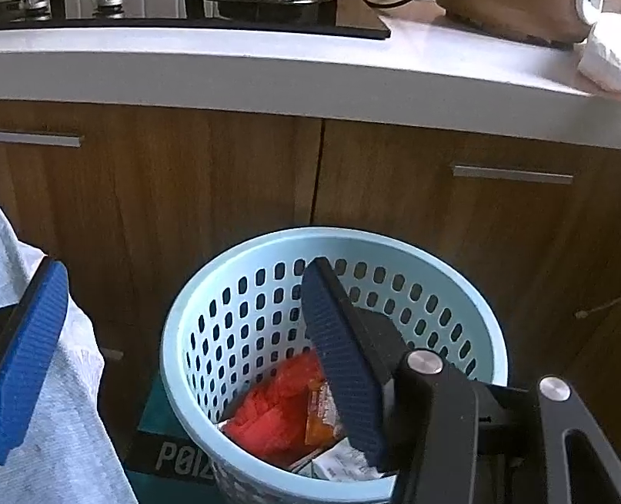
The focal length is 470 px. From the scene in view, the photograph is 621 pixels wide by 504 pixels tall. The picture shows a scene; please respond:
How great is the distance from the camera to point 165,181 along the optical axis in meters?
0.44

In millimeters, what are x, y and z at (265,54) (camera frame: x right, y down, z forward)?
(-33, -157, 355)

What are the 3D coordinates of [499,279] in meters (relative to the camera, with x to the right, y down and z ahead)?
(0.224, 0.040, 0.532)

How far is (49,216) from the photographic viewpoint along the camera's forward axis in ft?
1.54

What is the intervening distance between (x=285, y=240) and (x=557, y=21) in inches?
17.06

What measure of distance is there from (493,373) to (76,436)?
287mm

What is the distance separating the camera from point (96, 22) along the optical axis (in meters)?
0.40

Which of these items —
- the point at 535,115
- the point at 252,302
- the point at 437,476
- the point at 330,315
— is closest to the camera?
the point at 437,476

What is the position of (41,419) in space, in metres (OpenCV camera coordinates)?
(-0.134, 0.097, 0.213)

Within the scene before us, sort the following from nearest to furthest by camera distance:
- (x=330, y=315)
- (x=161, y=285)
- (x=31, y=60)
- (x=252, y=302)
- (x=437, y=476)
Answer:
1. (x=437, y=476)
2. (x=330, y=315)
3. (x=31, y=60)
4. (x=252, y=302)
5. (x=161, y=285)

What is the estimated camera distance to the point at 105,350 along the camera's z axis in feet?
2.00

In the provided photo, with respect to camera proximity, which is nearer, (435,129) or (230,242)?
(435,129)

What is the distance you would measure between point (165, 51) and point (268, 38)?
0.10m

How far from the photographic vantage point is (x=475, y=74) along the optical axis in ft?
1.22

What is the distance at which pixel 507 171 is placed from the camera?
432mm

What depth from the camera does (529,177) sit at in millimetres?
436

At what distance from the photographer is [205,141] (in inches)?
16.30

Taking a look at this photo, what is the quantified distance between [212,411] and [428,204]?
296mm

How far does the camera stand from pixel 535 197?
1.510 ft

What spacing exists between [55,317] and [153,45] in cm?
32.9

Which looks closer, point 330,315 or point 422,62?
point 330,315

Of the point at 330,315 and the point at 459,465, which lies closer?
the point at 459,465

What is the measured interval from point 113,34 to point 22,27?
12.7 centimetres
